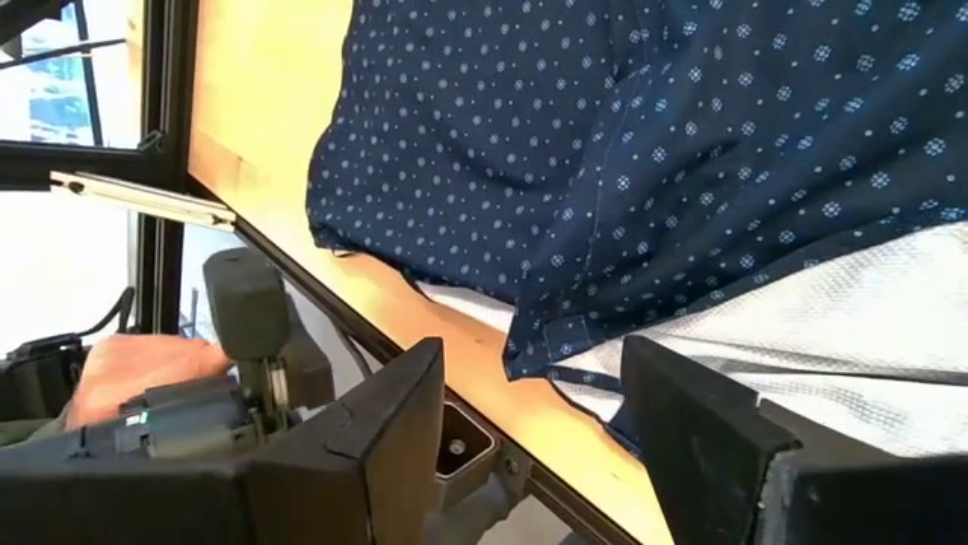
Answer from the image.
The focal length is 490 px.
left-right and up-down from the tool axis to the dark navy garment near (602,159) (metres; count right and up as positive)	[+0.04, +0.03]
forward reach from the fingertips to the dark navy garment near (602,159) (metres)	0.13
